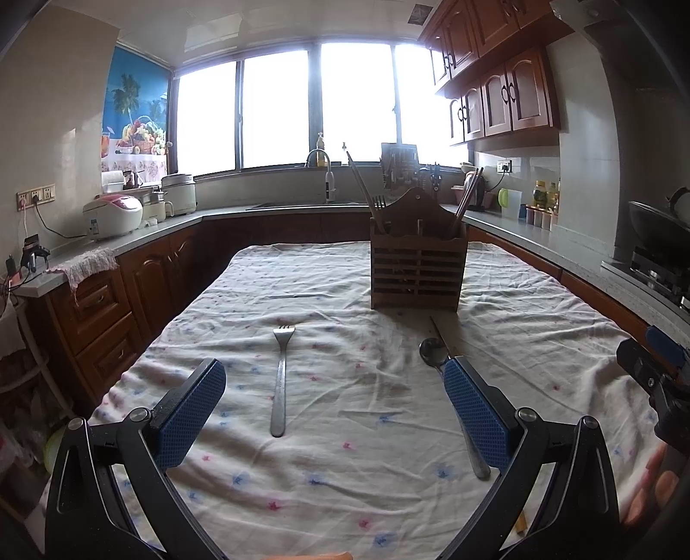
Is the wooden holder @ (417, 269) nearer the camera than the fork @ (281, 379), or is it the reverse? The fork
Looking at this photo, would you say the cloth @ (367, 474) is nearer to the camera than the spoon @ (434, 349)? Yes
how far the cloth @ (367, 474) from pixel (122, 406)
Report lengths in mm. 250 mm
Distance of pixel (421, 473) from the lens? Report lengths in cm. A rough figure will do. 15 cm
